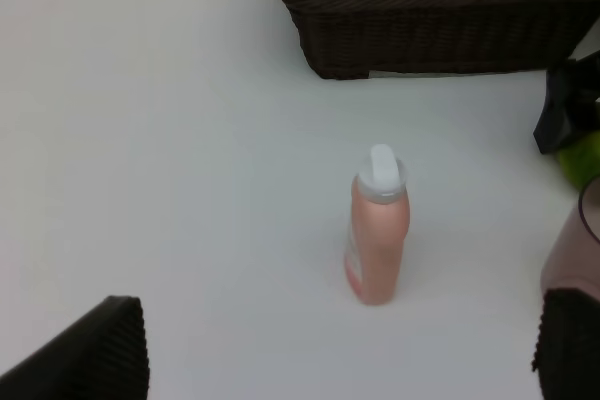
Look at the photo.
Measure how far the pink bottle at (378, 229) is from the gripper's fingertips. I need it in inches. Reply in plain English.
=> Right now, the pink bottle at (378, 229) is 8.6in from the gripper tips.
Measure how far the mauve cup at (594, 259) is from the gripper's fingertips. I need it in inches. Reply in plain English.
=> Right now, the mauve cup at (594, 259) is 10.1in from the gripper tips.
